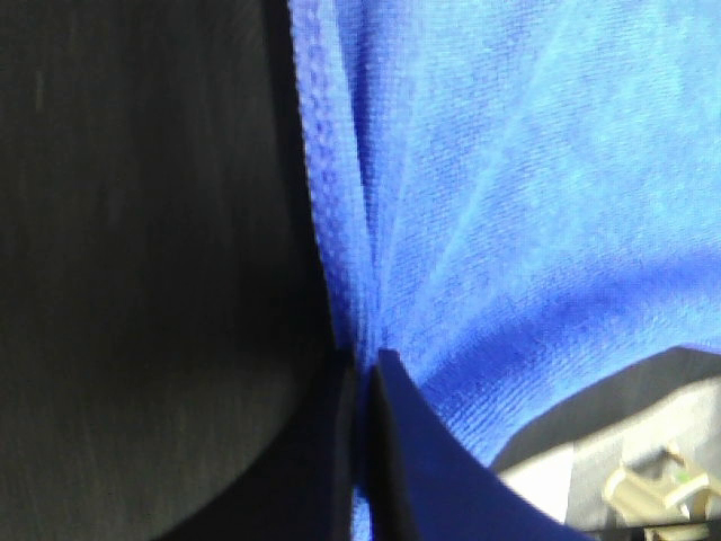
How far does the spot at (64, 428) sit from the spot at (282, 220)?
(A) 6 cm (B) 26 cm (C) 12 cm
(A) 6 cm
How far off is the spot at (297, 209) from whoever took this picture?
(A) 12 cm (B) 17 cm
(A) 12 cm
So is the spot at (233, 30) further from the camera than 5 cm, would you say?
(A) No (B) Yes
(B) Yes
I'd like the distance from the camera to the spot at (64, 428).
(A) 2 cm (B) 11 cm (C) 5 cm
(B) 11 cm
